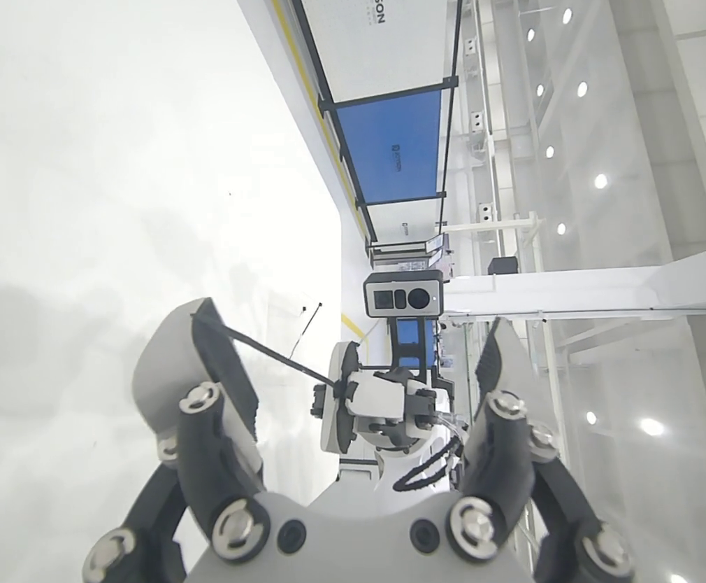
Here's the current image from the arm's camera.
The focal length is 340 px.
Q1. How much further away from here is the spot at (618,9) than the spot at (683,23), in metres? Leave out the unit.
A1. 0.90

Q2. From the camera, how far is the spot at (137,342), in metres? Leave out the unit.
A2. 0.21

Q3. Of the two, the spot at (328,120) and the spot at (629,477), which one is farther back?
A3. spot at (629,477)

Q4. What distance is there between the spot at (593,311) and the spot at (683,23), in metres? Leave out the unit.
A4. 3.00

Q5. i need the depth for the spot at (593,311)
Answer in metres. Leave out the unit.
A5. 3.70

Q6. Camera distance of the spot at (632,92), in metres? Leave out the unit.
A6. 3.82

